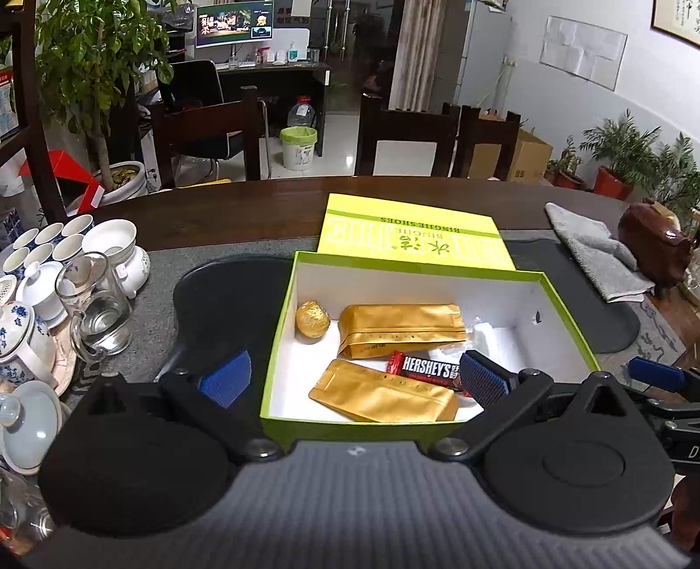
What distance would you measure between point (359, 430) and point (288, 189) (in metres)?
0.490

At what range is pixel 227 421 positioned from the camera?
0.221 feet

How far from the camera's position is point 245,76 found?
2.029 metres

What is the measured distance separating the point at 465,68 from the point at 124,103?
3.147 meters

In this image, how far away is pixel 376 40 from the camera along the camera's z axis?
2.985m

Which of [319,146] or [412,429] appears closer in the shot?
[412,429]

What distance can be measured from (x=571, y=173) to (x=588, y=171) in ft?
0.564

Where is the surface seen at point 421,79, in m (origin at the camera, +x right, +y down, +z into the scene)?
(0.752, -2.278, 3.249)

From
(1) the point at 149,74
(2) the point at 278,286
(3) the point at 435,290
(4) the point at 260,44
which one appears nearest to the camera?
(3) the point at 435,290

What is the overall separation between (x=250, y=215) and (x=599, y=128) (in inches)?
103.11

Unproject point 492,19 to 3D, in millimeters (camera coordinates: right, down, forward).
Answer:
(1449, -2718, 2427)

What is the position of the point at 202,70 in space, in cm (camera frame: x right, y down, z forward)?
(-70.2, -93.6, 115.2)

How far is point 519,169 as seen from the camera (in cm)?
204.3

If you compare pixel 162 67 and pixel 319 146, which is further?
pixel 319 146

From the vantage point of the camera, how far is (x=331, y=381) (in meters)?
0.301

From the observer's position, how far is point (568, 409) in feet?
0.218

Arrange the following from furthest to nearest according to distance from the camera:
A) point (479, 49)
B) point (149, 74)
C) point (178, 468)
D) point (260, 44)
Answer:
1. point (479, 49)
2. point (260, 44)
3. point (149, 74)
4. point (178, 468)

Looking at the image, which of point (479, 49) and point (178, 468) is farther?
point (479, 49)

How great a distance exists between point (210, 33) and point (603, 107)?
3201mm

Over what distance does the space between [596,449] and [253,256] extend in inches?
17.20

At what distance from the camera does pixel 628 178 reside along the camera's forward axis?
1630 millimetres

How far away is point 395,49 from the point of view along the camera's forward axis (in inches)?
120.91

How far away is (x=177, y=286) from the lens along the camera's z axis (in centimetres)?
37.4
